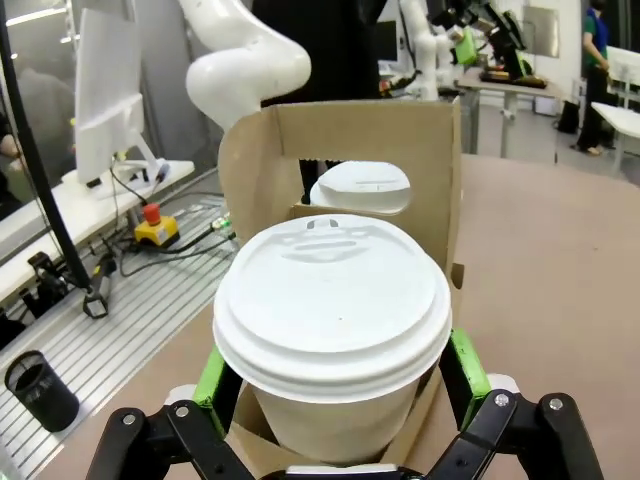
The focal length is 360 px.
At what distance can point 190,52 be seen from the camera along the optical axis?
3176 millimetres

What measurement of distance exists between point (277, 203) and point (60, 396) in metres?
0.46

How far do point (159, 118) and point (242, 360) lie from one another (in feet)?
12.06

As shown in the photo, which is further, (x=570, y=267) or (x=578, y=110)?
(x=578, y=110)

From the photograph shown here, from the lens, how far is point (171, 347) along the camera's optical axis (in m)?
0.34

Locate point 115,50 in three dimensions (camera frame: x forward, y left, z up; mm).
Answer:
(714, 512, 492)

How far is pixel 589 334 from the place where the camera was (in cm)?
28.4

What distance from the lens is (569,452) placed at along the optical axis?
0.211 ft

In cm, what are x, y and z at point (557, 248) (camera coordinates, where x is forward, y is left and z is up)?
(41.1, -31.2, -0.2)

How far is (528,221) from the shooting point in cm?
47.3

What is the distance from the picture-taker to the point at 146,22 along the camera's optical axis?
8.650ft

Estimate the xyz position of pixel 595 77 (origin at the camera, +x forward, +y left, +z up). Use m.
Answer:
(2.860, -3.030, 1.873)

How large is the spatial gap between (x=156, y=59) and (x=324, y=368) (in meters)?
3.69

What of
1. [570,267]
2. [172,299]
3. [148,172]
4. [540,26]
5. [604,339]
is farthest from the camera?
[540,26]

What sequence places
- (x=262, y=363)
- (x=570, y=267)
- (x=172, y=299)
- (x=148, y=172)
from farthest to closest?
(x=148, y=172) → (x=172, y=299) → (x=570, y=267) → (x=262, y=363)

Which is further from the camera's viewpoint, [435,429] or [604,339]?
[604,339]

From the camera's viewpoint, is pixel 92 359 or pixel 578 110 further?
pixel 578 110

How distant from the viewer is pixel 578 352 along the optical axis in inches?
10.62

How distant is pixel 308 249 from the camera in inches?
4.79

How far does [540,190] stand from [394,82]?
2087 mm

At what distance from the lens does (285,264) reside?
0.12m

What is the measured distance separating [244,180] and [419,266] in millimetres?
93

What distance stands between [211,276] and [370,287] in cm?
62.3
